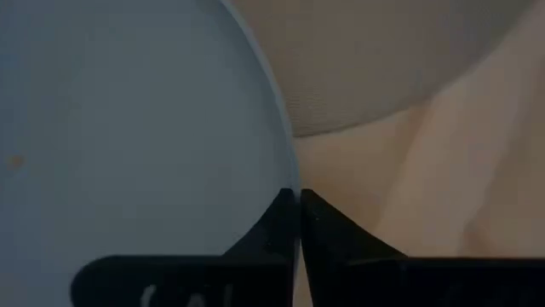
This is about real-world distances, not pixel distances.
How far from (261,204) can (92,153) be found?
8.4 centimetres

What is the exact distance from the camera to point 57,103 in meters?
0.13

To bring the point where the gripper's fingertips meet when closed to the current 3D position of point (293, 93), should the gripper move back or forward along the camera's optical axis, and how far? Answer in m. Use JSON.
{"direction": "forward", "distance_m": 0.036}

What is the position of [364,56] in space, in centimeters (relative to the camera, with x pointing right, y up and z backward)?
(4.9, 5.3, -14.8)

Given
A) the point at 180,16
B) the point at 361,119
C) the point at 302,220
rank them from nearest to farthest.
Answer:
the point at 302,220, the point at 180,16, the point at 361,119

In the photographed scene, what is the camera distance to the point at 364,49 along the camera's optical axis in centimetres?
14.8

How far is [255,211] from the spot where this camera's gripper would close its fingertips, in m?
0.02

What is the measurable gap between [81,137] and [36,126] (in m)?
0.02

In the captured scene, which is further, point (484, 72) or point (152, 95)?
point (484, 72)

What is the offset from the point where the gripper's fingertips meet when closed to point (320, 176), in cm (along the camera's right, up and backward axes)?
(1.5, 0.8, -3.7)

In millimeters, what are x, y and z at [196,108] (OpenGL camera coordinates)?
(-36, 22, -126)

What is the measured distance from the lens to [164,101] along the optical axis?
5.00 inches

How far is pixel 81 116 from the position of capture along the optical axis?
13.0 centimetres

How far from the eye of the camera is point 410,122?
5.89 inches

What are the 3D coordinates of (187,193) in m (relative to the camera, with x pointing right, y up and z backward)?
(-0.039, -0.017, -0.126)

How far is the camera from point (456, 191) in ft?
0.51

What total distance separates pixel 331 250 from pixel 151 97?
0.11m

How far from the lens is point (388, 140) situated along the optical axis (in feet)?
0.49

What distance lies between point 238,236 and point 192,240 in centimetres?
2.1

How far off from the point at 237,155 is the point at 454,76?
125 millimetres

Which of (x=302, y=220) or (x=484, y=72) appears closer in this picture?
(x=302, y=220)

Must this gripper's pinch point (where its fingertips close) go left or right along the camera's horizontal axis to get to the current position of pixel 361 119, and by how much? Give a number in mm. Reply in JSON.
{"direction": "right", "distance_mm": 37}

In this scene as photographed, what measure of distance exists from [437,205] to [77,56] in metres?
0.20

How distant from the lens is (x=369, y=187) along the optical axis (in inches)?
5.92

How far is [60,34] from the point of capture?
127 mm

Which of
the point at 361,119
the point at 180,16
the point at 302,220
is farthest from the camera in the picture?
the point at 361,119
